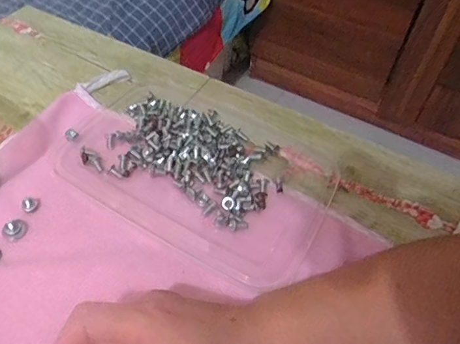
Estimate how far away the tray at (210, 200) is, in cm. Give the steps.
Opposite edges: (90, 120), (331, 267)
True span ~ 26.1 cm
Span in the image = sqrt((331 - 90)**2 + (267 - 120)**2) = 282 px
Focal length ~ 430 px
Distance from the camera = focal length * true span / span in the image = 430 * 26.1 / 282 = 39.8 cm
